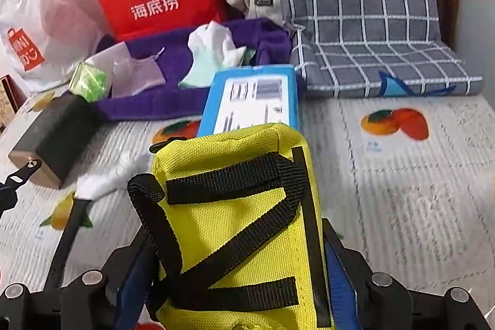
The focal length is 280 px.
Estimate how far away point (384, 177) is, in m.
0.243
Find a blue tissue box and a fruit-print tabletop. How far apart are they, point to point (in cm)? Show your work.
Blue tissue box: pixel (250, 101), depth ≈ 26.0 cm
Fruit-print tabletop: pixel (439, 186), depth ≈ 22.0 cm
Difference in the image plane ≈ 19.8 cm
Depth difference = 26.0 - 22.0 = 4.0 cm
Distance = sqrt(difference in the image plane^2 + depth difference^2) = sqrt(19.8^2 + 4.0^2) = 20.2 cm
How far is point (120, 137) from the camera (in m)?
0.359
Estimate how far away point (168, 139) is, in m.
0.333
